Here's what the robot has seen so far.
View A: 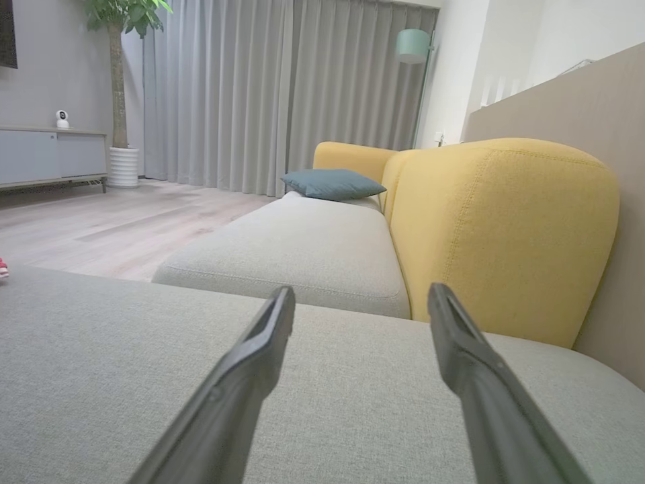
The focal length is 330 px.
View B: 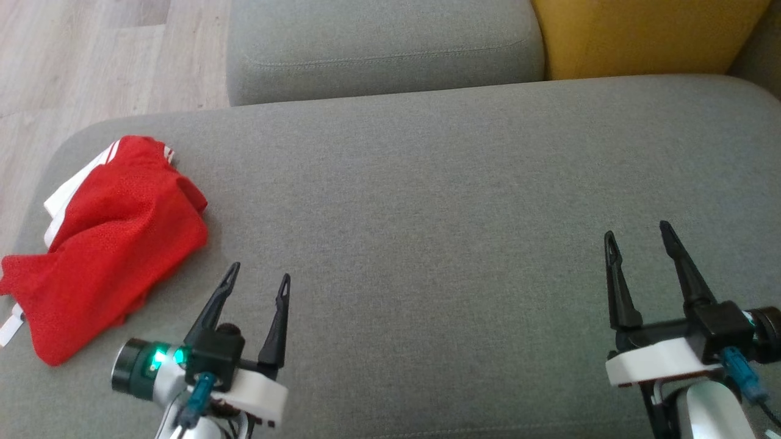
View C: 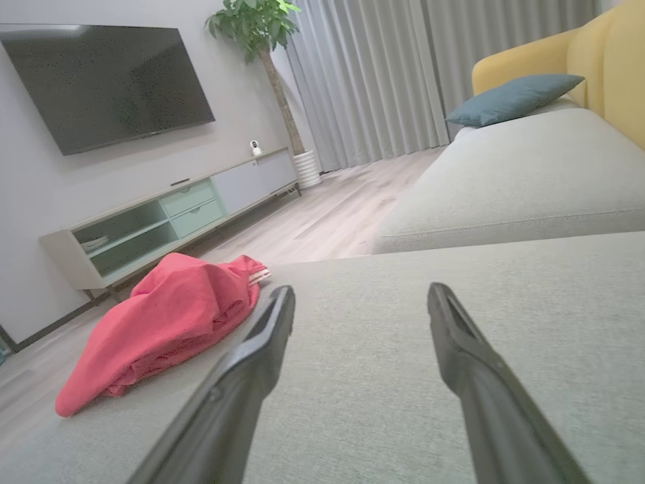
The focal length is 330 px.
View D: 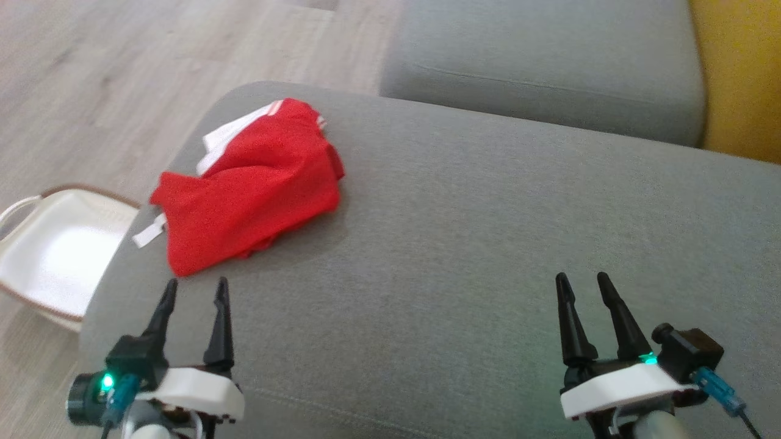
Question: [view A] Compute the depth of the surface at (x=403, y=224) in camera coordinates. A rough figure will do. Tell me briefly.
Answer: Around 1.1 metres.

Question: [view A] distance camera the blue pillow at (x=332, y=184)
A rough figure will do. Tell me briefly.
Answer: It's 1.8 metres away.

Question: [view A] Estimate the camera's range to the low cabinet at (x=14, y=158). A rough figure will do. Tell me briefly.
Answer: I'd say 2.3 metres.

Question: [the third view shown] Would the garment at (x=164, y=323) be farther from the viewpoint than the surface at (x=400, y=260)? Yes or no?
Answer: No

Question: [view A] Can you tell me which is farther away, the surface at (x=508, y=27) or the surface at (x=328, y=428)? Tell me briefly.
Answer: I think the surface at (x=508, y=27).

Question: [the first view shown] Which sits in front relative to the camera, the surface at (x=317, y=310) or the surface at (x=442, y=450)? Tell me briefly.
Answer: The surface at (x=442, y=450) is nearer the lens.

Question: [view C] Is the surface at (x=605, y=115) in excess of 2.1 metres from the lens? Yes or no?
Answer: No

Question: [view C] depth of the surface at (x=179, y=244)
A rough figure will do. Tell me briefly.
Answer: Maybe 2.4 metres.

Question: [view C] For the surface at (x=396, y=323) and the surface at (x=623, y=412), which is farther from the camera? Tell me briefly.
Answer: That's the surface at (x=396, y=323).

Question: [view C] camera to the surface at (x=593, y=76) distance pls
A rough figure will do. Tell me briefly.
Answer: It's about 1.3 metres away.

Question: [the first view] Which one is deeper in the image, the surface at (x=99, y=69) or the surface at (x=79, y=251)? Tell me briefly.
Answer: The surface at (x=99, y=69) is more distant.

